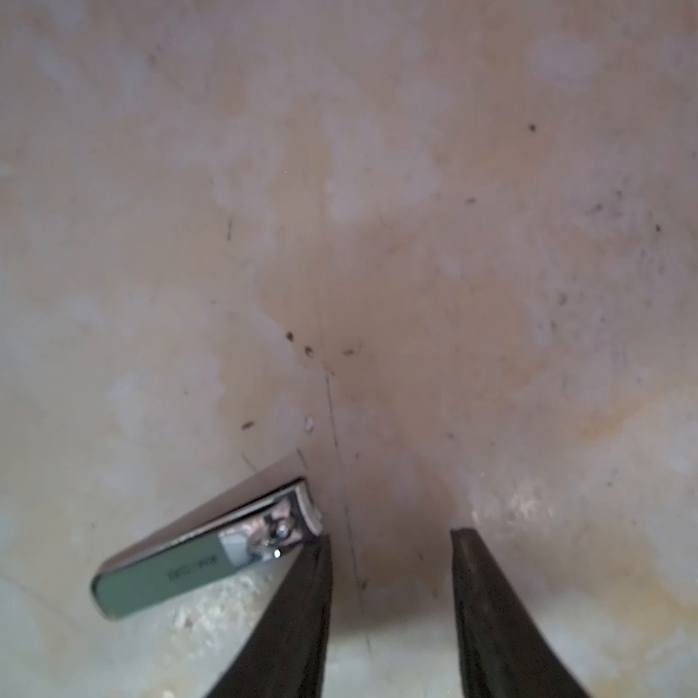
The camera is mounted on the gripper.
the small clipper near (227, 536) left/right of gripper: left
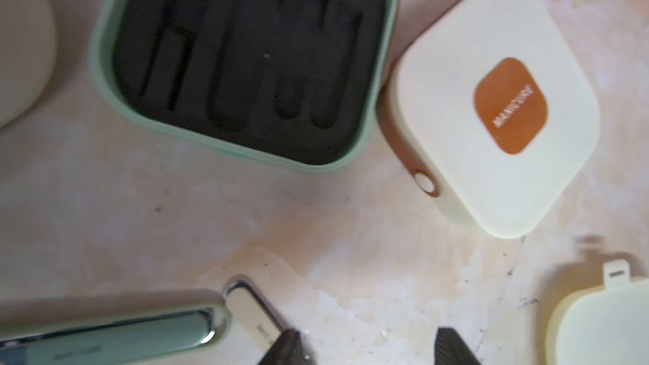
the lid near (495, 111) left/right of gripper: right
